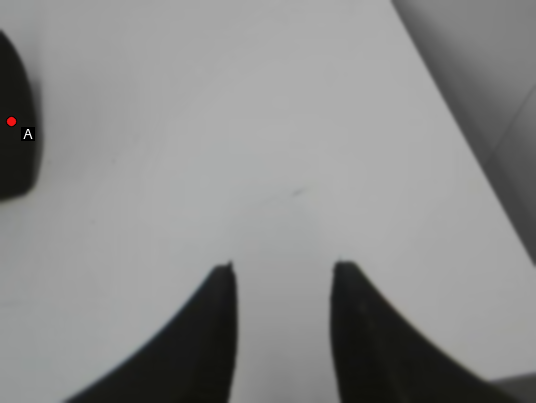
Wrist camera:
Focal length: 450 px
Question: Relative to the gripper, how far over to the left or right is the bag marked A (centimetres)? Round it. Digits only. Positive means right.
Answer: -21

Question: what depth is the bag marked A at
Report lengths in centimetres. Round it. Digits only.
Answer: 37

